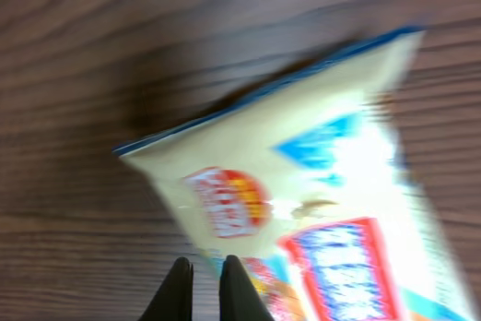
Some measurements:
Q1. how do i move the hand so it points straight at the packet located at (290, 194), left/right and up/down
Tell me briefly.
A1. That's 3.7 cm to the right and 1.0 cm up.

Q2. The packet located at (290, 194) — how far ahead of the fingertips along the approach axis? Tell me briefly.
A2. 3.2 cm or so.

